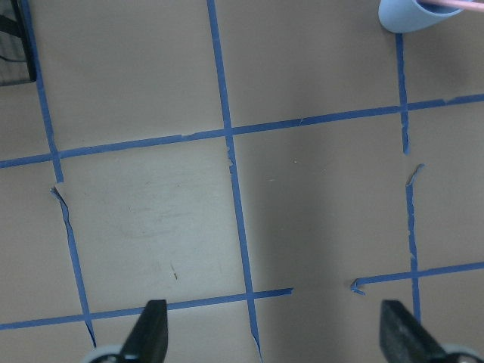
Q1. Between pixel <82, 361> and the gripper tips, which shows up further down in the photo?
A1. Pixel <82, 361> is further down in the photo.

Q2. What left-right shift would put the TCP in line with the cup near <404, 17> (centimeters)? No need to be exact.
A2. It comes to 17 centimeters right.

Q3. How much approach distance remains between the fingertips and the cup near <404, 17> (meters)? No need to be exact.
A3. 0.26 meters more.

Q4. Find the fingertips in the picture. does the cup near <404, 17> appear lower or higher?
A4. In the picture, the cup near <404, 17> appears higher than the fingertips.

